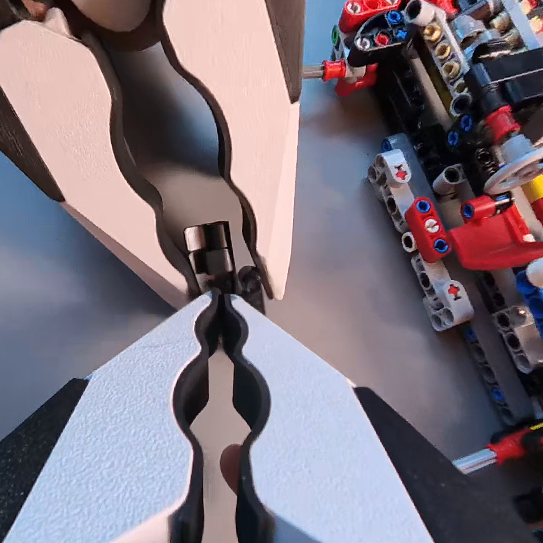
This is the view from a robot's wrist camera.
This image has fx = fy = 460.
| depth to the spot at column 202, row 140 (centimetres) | 19.7 |
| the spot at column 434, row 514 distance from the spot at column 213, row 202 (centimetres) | 14.5 |
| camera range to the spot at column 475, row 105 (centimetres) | 16.6 |
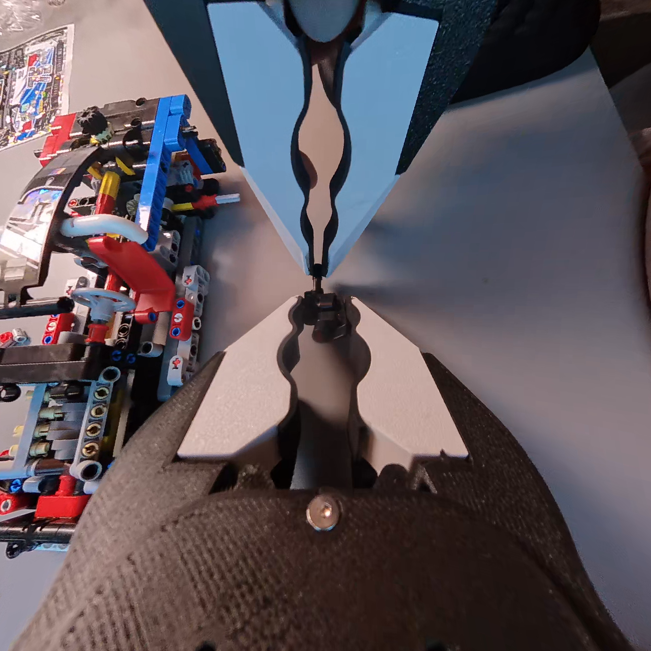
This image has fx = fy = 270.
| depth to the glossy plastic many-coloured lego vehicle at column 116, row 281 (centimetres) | 15.6 |
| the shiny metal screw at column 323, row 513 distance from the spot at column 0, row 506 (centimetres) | 17.3 |
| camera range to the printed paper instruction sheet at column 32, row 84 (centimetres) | 27.4 |
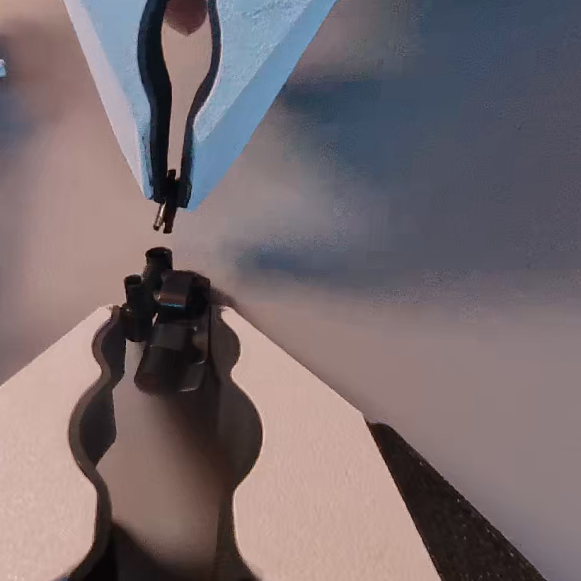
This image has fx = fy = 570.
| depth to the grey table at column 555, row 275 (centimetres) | 16.6 |
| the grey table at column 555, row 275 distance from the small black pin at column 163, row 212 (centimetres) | 10.2 |
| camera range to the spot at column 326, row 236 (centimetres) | 16.8 |
